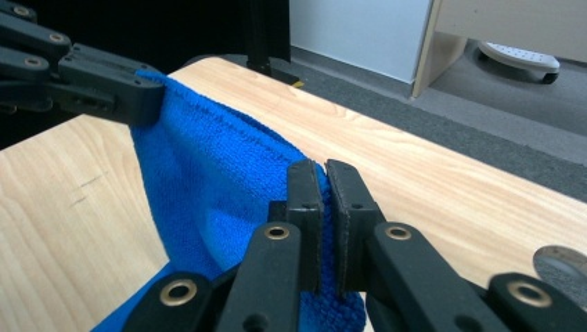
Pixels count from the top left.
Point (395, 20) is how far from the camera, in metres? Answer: About 1.300 metres.
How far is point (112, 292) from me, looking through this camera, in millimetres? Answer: Roughly 235 millimetres from the viewpoint.
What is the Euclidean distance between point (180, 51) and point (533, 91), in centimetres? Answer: About 165.5 centimetres, straight-line.
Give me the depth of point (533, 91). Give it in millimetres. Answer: The camera is 1402 millimetres from point (533, 91).
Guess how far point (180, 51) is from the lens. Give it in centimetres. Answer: I'd say 137.2 centimetres.
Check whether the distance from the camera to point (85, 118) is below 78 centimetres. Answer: Yep
